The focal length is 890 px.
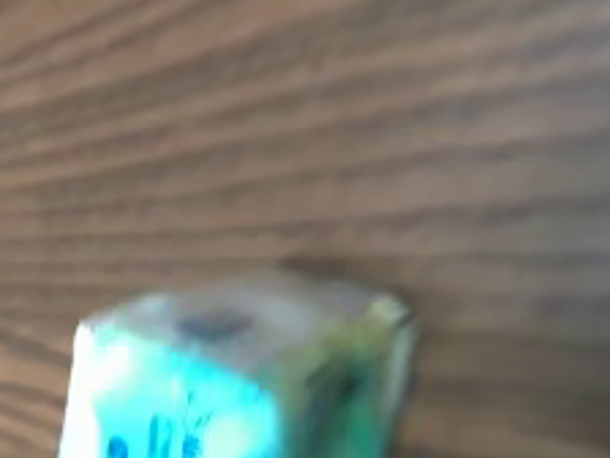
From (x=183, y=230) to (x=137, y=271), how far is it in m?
0.01

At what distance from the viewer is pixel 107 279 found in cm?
16.7

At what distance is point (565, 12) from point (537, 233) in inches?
1.10

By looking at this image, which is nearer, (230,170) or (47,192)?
(230,170)

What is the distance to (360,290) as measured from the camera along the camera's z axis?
0.14 m

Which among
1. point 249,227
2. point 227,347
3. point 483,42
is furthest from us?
point 249,227

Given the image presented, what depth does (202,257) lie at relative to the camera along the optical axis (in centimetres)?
15.4

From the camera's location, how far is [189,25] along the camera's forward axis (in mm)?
153

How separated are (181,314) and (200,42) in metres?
0.06

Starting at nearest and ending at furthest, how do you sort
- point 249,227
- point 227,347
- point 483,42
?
point 227,347, point 483,42, point 249,227

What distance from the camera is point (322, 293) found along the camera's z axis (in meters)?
0.13

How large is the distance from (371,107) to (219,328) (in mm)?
44

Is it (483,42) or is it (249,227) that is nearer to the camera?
(483,42)

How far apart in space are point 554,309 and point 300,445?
0.04 m

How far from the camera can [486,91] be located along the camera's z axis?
125mm

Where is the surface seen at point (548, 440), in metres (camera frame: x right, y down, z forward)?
(0.032, 0.028, 0.122)

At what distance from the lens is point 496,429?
126 millimetres

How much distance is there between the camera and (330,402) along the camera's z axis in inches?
4.34

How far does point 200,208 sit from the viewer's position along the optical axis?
15.3cm

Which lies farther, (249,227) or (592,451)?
(249,227)

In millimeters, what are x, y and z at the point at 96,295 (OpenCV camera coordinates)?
(-41, 13, 169)

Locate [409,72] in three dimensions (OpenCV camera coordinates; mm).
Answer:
(14, -22, 130)
